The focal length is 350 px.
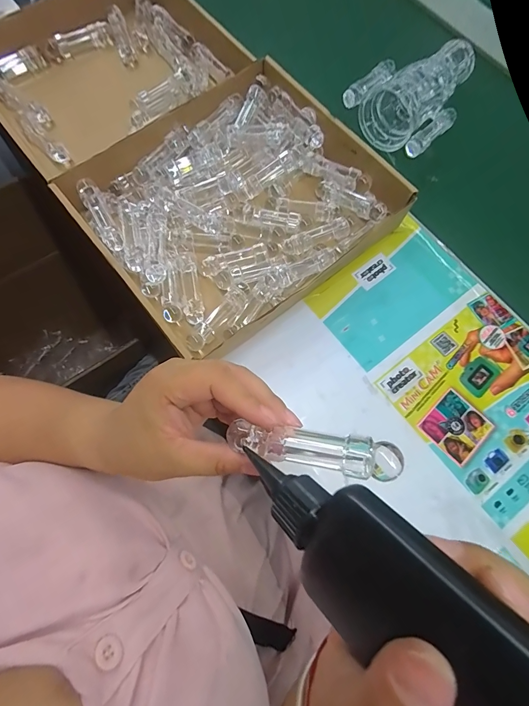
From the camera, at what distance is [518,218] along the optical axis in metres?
0.47

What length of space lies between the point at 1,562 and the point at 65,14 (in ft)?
2.16

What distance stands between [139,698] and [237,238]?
0.40 metres

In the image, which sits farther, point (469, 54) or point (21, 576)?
point (469, 54)

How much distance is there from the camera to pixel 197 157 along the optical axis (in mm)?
423

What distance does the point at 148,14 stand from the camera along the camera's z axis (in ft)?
1.75

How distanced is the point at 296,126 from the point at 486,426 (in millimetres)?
409

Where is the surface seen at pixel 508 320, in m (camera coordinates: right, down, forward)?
(0.283, -0.037, 0.408)

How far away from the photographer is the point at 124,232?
1.347ft

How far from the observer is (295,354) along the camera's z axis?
401 mm

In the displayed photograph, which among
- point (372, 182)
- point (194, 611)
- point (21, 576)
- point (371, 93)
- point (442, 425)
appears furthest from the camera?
point (371, 93)

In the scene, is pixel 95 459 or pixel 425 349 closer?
pixel 95 459

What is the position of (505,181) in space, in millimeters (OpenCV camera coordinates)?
(311, -221, 457)

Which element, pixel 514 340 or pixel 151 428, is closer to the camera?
pixel 151 428

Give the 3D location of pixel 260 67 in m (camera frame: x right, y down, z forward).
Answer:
(-0.005, -0.360, 0.450)

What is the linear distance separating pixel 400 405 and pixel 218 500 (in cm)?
22.4

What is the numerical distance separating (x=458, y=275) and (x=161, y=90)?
45.8 centimetres

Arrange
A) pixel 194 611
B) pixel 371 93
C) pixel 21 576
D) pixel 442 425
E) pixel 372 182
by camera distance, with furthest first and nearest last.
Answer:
pixel 371 93 → pixel 372 182 → pixel 442 425 → pixel 194 611 → pixel 21 576

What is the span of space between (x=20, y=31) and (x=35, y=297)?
571mm

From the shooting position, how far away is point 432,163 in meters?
0.47

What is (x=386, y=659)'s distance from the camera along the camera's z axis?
10.9 centimetres

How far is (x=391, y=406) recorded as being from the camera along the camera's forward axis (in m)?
0.38

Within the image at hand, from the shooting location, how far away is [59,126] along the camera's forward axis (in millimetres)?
525
